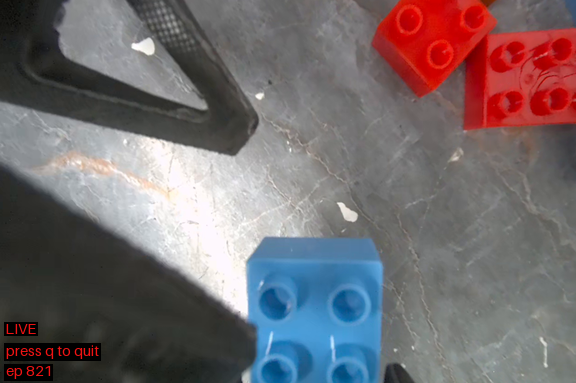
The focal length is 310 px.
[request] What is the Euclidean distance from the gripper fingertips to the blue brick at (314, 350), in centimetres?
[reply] 2.8 cm
